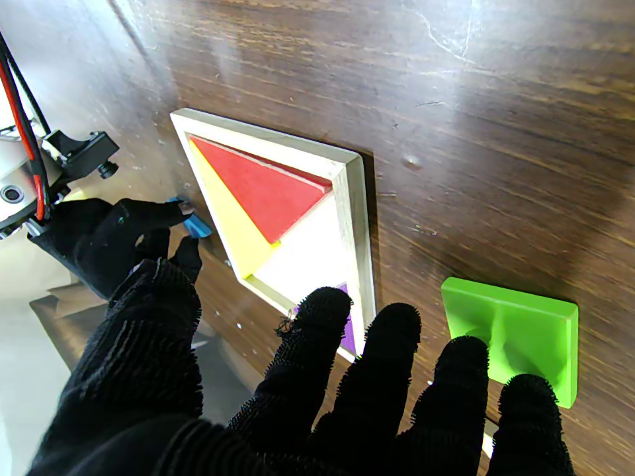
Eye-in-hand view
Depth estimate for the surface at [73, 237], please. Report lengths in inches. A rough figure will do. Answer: 12
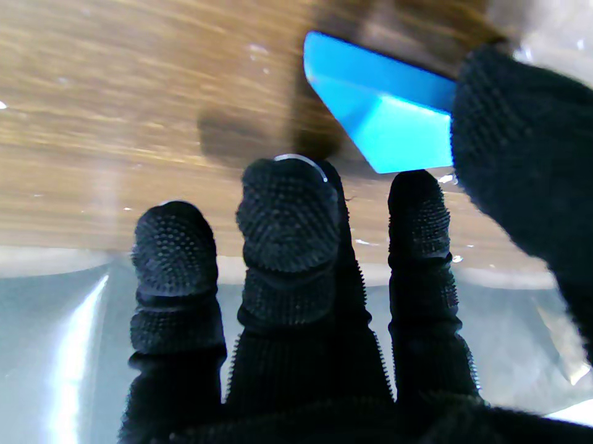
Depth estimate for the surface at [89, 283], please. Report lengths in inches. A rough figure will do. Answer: 14
